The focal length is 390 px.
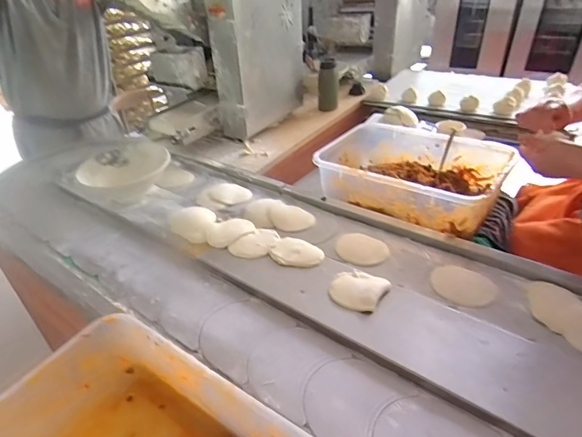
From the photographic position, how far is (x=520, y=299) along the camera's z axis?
2.163 feet

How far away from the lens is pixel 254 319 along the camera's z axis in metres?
0.630

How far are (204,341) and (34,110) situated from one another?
1.084 metres

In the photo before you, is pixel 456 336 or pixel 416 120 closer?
pixel 456 336

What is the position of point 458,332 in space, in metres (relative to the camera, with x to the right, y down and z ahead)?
(0.243, 0.166, 0.587)

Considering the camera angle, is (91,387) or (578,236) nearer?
(91,387)

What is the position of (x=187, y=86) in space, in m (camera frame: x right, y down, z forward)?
(-0.287, -0.363, 1.048)

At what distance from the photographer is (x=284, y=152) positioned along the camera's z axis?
1.122 metres

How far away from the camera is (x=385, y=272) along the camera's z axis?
2.389ft

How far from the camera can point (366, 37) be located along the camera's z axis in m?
1.560

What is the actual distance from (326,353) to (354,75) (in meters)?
1.224

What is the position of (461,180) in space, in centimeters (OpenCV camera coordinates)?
(40.5, -9.1, 96.1)

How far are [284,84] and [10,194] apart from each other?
871 mm

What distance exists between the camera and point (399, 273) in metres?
0.724

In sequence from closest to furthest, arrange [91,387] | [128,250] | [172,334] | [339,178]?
[91,387] → [172,334] → [128,250] → [339,178]

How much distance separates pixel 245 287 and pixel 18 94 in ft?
3.553

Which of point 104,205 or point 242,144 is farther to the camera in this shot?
point 242,144

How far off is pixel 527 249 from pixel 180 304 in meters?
0.732

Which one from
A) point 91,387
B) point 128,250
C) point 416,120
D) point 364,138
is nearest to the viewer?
point 91,387

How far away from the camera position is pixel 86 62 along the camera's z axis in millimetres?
1230

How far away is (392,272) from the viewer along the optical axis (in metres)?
0.727

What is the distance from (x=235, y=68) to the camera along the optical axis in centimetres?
104.2

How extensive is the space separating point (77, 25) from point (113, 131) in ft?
1.252
